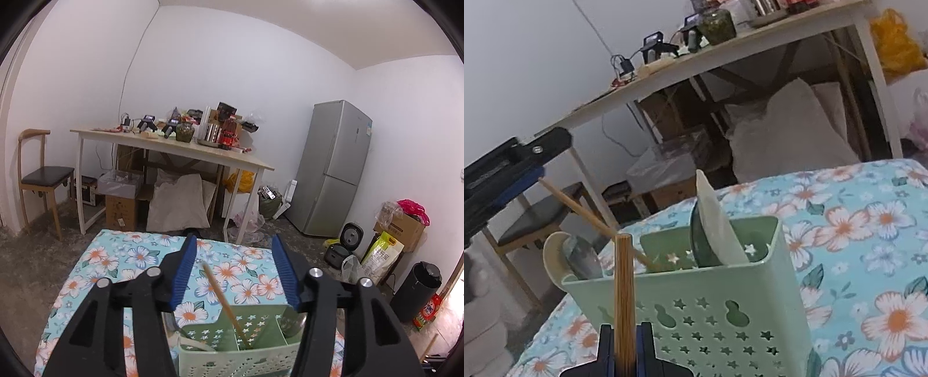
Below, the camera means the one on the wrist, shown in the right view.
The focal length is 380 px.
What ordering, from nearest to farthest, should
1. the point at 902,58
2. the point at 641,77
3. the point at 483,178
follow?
the point at 483,178 < the point at 641,77 < the point at 902,58

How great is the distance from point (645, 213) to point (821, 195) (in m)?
1.559

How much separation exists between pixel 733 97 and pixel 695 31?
0.683 m

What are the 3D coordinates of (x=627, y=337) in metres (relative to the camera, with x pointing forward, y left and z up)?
(0.097, 0.018, -0.041)

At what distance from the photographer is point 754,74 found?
194.6cm

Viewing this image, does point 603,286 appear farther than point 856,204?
No

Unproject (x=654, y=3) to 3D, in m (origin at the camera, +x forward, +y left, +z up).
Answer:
(2.197, 0.216, 1.188)

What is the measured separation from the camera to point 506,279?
1.540 metres

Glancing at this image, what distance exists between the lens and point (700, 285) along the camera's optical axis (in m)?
0.229

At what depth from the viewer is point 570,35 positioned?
7.383 feet

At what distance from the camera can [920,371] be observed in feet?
0.714

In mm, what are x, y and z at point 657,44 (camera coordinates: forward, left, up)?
(1480, 141, 602)

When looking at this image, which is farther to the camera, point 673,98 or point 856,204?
point 673,98

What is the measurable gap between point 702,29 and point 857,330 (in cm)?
121.2

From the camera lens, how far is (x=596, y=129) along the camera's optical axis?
7.275 feet

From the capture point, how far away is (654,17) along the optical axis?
224.5 cm

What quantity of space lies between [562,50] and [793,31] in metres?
1.761

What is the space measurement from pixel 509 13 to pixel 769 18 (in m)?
1.541

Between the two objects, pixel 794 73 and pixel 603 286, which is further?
pixel 794 73

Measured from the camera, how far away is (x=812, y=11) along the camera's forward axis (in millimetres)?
821

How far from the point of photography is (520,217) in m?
1.601

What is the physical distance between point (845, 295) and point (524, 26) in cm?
226.0

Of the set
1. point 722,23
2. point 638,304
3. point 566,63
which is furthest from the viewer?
point 566,63
